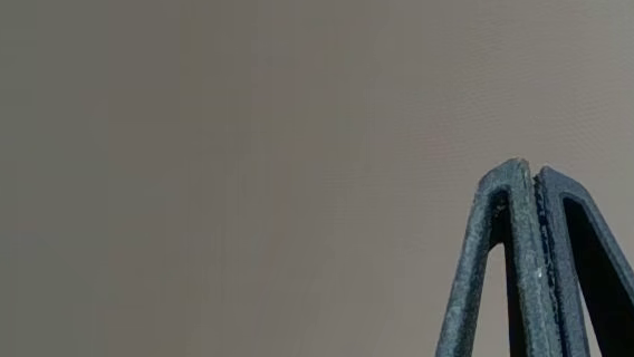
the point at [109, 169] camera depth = 55.4 cm
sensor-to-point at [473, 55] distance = 45.7 cm
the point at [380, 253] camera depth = 57.1 cm
